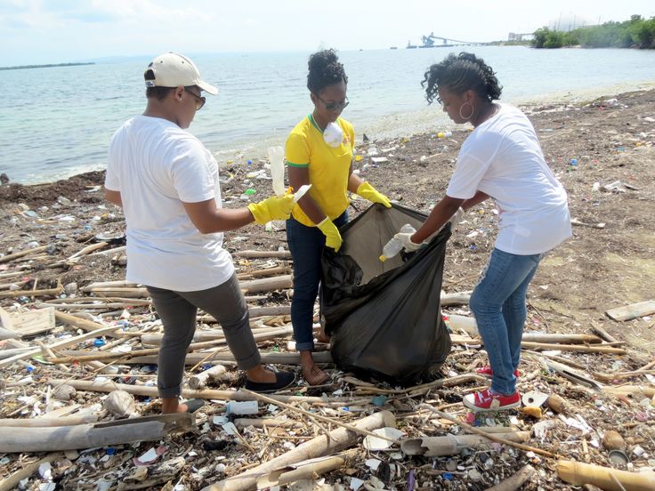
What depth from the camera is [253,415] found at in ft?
7.93

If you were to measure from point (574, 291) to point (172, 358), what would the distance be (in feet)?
10.6

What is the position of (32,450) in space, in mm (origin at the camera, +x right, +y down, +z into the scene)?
(-1441, 1002, 2154)

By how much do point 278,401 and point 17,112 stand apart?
22876mm

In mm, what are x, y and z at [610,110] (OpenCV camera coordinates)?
(7177, -3425, 11203)

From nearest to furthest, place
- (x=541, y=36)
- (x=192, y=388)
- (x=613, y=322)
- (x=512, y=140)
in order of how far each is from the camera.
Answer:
(x=512, y=140)
(x=192, y=388)
(x=613, y=322)
(x=541, y=36)

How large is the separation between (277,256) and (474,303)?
258 centimetres

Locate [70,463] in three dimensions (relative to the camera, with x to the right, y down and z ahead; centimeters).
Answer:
(-124, 106, 213)

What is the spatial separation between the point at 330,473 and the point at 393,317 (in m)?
0.83

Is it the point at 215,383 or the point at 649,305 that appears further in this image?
the point at 649,305

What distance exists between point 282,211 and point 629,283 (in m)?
3.29

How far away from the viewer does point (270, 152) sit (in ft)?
7.42

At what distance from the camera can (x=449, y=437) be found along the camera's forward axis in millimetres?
2098

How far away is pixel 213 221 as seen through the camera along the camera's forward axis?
6.04 ft

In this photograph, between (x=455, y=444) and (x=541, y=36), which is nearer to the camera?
(x=455, y=444)

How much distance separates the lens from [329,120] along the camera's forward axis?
2428 millimetres

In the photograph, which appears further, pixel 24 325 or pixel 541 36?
pixel 541 36

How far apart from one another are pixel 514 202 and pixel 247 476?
1.71 meters

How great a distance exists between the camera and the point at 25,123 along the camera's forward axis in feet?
54.3

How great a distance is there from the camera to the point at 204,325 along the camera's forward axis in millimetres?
3363

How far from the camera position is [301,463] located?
6.54 ft

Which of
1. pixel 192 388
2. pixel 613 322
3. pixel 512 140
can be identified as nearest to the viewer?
pixel 512 140

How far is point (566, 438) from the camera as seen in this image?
2180mm
